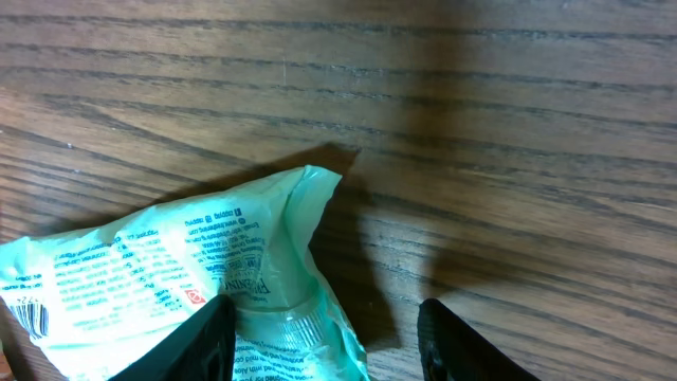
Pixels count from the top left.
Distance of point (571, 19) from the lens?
About 70 mm.

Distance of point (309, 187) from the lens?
About 90 mm.

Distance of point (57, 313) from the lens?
About 112 mm.

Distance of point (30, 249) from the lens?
About 108 mm.

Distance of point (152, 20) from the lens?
About 87 mm.

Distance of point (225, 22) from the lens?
About 84 mm.

